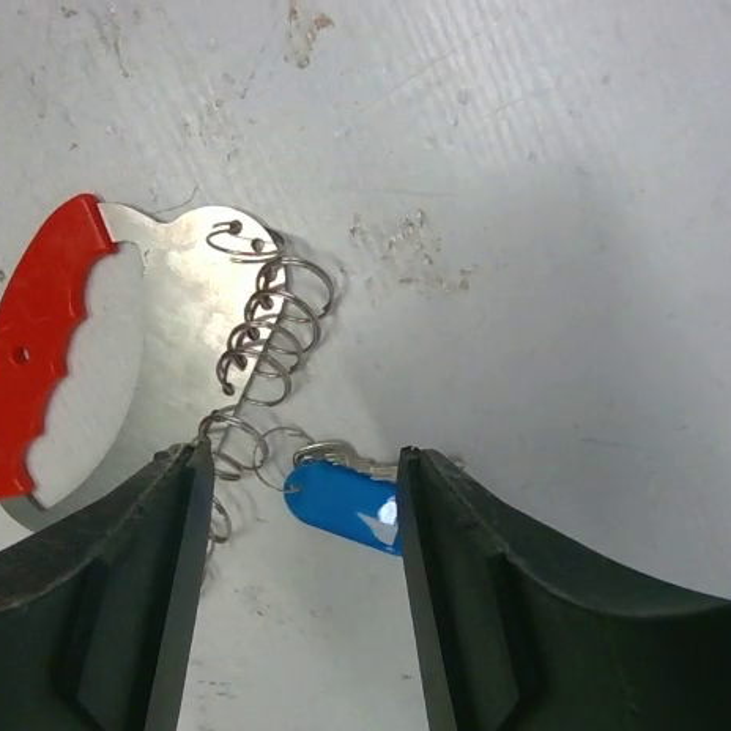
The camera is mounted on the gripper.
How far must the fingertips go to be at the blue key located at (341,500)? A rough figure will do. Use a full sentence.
The gap between the jaw tips and the blue key located at (341,500) is about 0.07 m.
